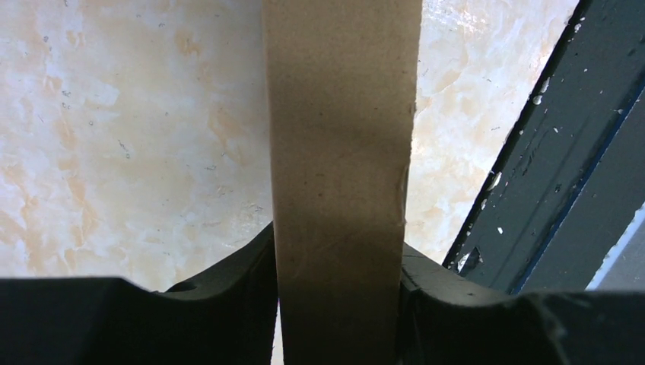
**Question:** Could you estimate how far point (448, 192) is from the camera? Reply in plain English.
**Answer:** The scene depth at point (448, 192) is 22.8 cm.

**Question:** Now find how far point (379, 145) is from the cardboard strip at (342, 152). Reply in plain English.
**Answer:** Between the cardboard strip at (342, 152) and point (379, 145), the distance is 0.9 cm.

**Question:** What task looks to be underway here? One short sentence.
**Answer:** It looks like a brown cardboard piece is being picked up or moved over a marbled surface.

**Question:** How far is point (306, 178) from where the picture was taken? Reply in plain English.
**Answer:** The estimated depth of point (306, 178) from the camera is 7.9 cm.

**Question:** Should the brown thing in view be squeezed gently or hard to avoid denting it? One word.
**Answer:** Gently

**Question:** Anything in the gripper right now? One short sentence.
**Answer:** Yes, a long brown cardboard piece appears to be between the black fingers.

**Question:** From the viewpoint of this shot, is the cardboard strip at (342, 152) under 10 cm away? Write 1 for yes and 0 for no.
**Answer:** 1

